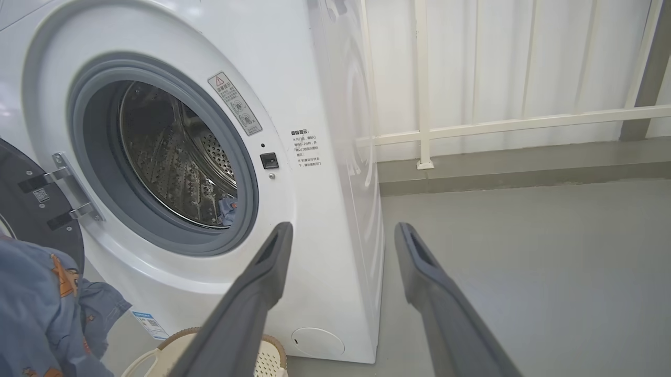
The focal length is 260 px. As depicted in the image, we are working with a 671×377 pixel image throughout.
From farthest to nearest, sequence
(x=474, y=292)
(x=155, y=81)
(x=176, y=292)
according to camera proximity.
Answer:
(x=474, y=292) > (x=176, y=292) > (x=155, y=81)

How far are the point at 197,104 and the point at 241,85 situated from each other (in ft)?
0.232

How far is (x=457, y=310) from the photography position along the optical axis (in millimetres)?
64

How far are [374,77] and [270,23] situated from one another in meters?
0.841

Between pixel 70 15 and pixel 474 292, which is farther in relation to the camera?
pixel 474 292

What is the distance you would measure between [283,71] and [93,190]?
1.397 ft

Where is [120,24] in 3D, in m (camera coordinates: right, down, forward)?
(-0.258, -0.197, 0.295)

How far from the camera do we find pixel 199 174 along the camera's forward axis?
701 mm

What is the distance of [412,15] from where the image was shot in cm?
91.6

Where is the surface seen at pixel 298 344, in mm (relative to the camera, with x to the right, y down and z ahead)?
(-72, 310, 505)

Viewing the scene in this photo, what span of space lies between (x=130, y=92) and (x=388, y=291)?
70.2cm

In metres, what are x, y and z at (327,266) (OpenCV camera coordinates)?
(-0.011, 0.120, 0.391)

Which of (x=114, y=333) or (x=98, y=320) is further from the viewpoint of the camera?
(x=114, y=333)

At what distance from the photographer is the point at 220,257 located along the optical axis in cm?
46.0

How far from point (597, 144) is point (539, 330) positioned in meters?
1.025

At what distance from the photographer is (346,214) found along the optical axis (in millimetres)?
346

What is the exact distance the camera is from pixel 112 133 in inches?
17.38

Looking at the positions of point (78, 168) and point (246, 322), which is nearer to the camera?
point (246, 322)

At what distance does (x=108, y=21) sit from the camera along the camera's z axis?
0.295m

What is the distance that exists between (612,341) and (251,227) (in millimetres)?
703

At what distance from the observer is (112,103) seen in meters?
0.405

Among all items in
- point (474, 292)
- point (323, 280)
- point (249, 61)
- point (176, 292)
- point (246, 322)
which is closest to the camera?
point (246, 322)

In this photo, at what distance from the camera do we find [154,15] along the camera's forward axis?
0.919 ft
